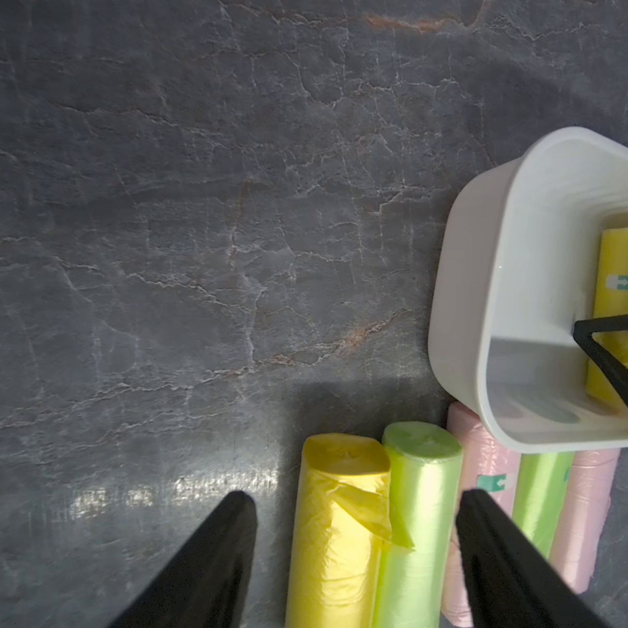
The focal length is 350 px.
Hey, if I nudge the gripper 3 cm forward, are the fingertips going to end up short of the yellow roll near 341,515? Yes.
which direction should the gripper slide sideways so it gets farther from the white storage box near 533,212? Left.
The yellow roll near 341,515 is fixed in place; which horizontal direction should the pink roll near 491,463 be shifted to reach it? Left.
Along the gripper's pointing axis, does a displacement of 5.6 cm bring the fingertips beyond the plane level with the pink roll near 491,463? No.
